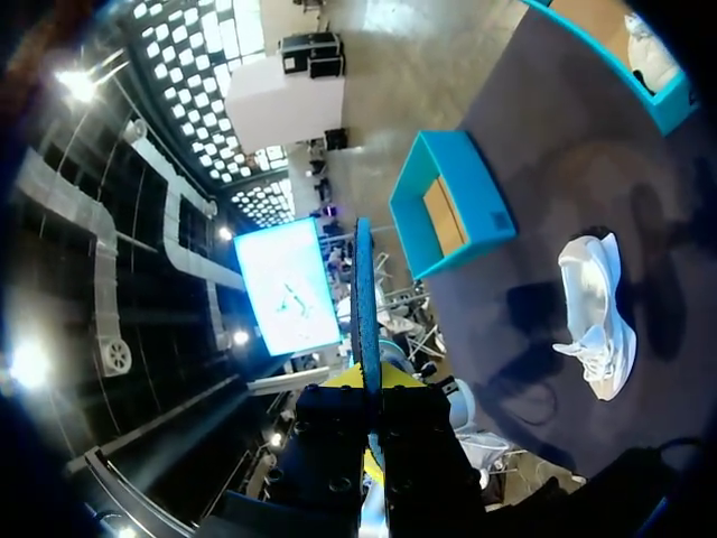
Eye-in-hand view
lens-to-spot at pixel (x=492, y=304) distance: 605 mm.
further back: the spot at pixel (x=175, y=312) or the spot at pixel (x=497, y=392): The spot at pixel (x=175, y=312).
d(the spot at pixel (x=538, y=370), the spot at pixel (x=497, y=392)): 234 mm.
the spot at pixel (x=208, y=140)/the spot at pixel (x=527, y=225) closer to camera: The spot at pixel (x=527, y=225).
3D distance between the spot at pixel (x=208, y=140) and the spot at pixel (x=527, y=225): 7400 mm.
